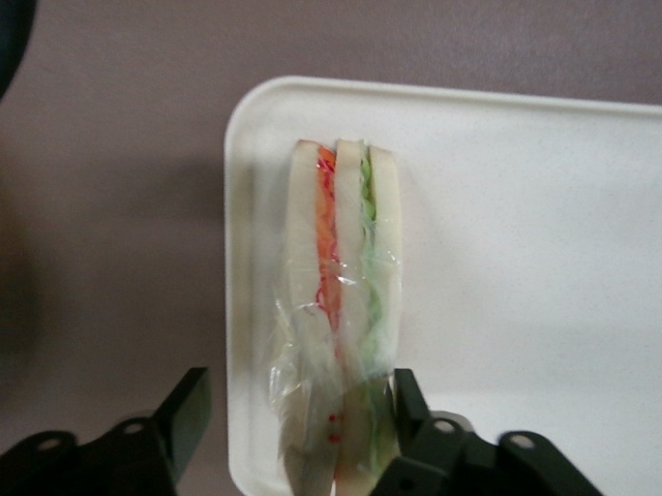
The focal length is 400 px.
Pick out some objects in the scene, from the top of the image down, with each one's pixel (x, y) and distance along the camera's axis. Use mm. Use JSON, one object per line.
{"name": "white tray", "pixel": [533, 240], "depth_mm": 204}
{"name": "wrapped sandwich", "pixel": [338, 291], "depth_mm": 148}

